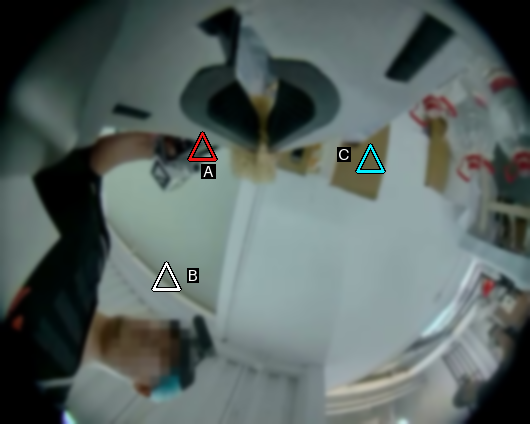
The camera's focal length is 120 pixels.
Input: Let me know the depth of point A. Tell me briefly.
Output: In camera coordinates, point A has a depth of 7.2 inches.
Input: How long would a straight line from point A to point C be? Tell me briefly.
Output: Taking depth into account, point A and point C are 28.4 inches apart.
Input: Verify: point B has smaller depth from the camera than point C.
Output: no
